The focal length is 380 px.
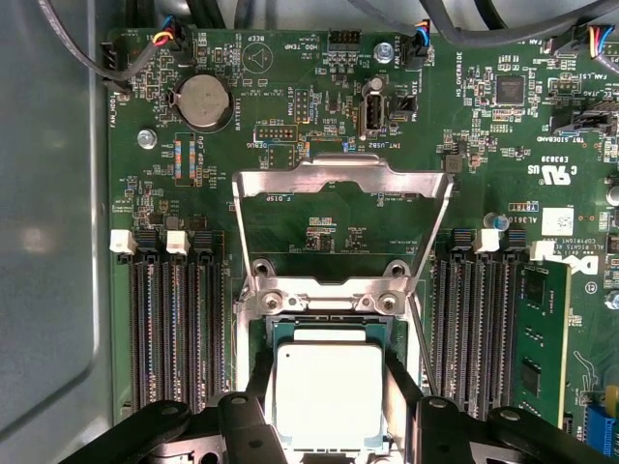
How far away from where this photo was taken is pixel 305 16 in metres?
0.168

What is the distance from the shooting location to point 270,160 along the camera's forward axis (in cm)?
15.7

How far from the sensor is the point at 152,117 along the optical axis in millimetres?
156

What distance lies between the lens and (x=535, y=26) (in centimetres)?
14.7

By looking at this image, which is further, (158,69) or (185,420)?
(158,69)

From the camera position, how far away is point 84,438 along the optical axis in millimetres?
146

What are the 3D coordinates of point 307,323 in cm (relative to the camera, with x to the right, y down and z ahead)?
(0.0, 3.4, 15.6)

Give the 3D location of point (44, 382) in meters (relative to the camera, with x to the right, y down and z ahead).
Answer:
(-0.086, 0.047, 0.123)

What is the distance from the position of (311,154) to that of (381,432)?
0.119 meters

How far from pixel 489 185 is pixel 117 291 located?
161 mm

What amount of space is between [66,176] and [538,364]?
18.6 centimetres

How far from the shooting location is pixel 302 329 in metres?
0.155

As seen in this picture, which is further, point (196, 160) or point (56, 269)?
point (196, 160)

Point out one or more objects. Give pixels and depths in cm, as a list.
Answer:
- motherboard [319, 233]: 15.9 cm

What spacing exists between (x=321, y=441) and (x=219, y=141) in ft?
0.429

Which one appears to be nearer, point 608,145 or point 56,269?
point 56,269

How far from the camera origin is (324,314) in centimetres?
15.6

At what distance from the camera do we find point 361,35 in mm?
154
